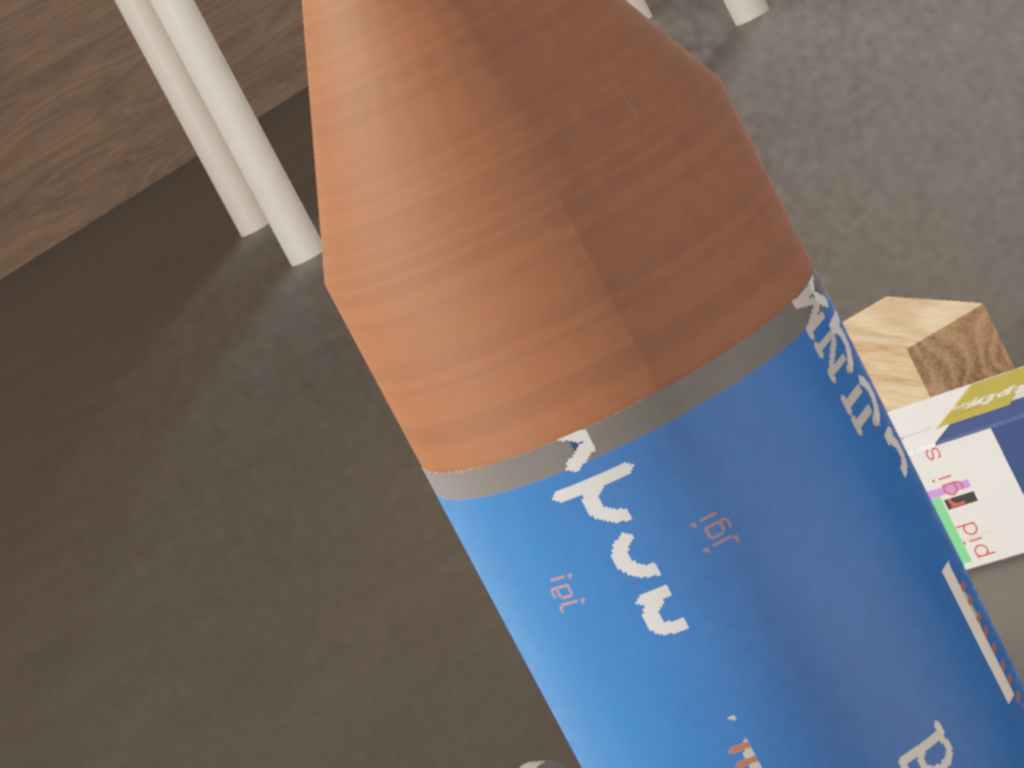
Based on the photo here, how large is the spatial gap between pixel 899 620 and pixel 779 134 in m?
1.193

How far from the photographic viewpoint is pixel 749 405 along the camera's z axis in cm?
48.7

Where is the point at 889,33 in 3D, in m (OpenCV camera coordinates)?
(0.230, -0.214, 1.830)

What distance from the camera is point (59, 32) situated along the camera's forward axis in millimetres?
3641

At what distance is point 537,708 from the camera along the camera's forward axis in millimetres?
894

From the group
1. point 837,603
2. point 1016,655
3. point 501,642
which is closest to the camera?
point 837,603

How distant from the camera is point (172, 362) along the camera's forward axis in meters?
2.034

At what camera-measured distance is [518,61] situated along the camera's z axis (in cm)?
48.2

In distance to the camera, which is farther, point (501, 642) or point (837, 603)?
point (501, 642)

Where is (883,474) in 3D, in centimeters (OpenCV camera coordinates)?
(6.2, 1.5, 50.3)

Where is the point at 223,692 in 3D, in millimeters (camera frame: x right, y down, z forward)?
(-106, 113, 1102)

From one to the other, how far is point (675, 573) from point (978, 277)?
66.2cm

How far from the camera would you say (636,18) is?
0.500m

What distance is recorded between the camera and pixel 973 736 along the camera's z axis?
0.505m

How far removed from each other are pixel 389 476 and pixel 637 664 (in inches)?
32.60

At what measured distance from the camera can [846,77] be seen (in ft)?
5.740

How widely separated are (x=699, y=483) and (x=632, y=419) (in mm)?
15

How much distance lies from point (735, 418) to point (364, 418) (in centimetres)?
100.3

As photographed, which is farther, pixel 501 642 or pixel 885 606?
pixel 501 642

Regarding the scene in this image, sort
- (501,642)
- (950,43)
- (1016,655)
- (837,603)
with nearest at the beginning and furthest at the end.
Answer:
(837,603)
(1016,655)
(501,642)
(950,43)

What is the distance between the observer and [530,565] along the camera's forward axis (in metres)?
0.499

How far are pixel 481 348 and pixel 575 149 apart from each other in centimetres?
3.6
